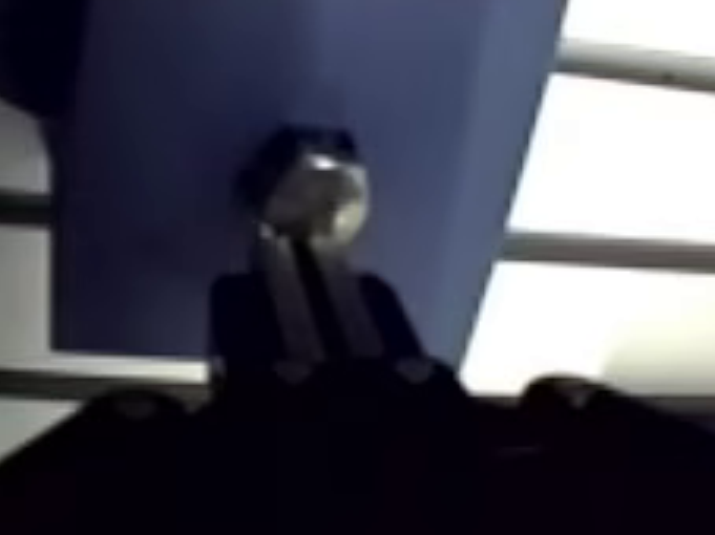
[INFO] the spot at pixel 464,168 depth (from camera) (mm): 196
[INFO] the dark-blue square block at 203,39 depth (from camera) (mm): 174
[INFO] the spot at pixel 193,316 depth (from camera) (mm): 199
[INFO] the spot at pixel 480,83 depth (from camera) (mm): 188
